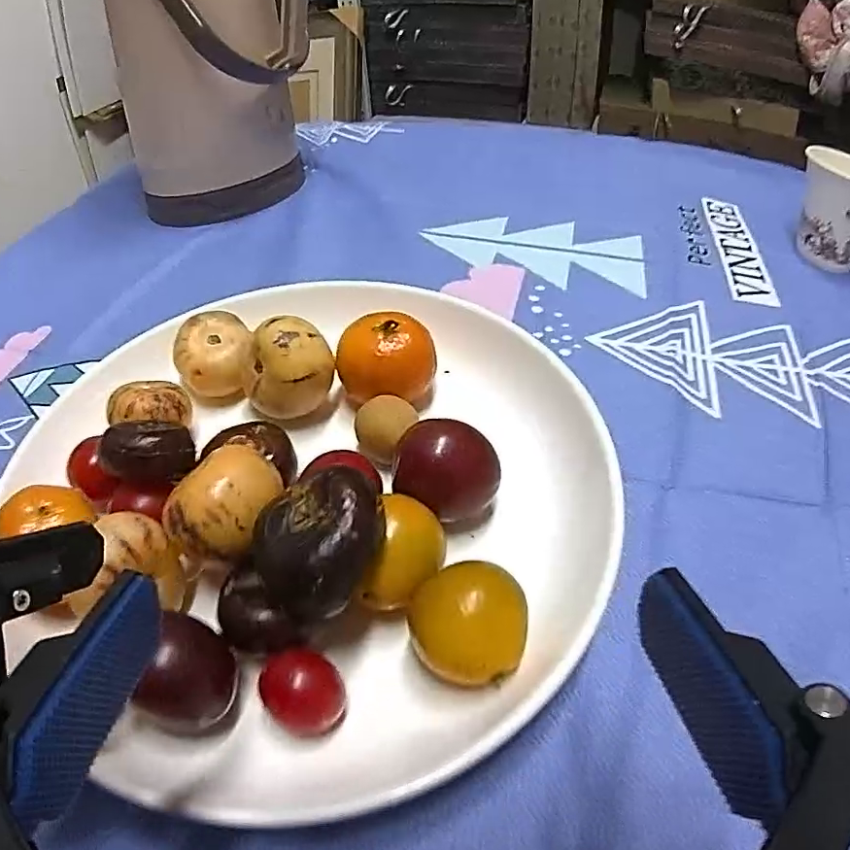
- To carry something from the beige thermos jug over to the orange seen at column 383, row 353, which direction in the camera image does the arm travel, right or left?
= right
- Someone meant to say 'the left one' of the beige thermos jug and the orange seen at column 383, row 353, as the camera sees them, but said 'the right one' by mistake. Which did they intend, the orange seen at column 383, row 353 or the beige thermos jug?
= the beige thermos jug
